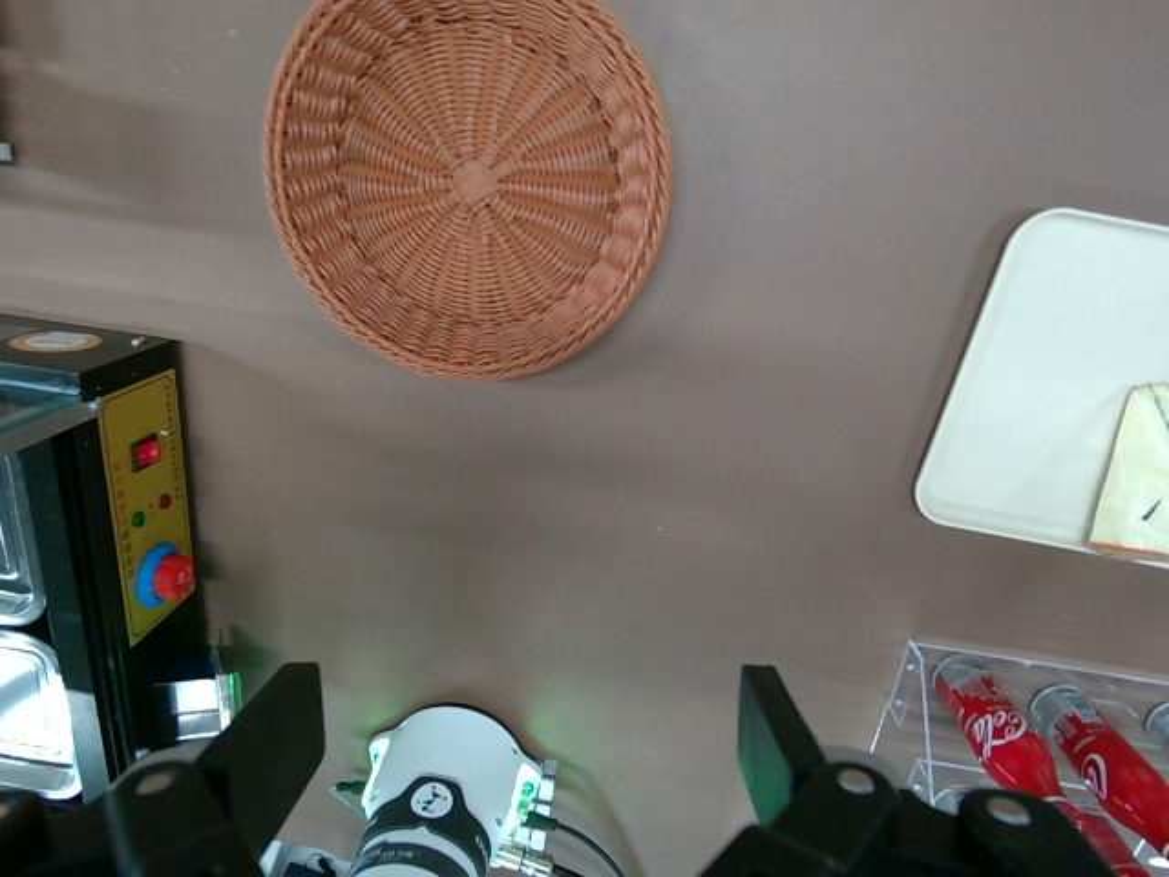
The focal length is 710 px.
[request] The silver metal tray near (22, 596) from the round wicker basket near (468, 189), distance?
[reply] Around 51.5 centimetres
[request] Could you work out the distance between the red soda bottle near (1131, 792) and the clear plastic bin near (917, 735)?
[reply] Around 17.5 centimetres
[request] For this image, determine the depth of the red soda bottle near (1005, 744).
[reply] Around 57.1 centimetres
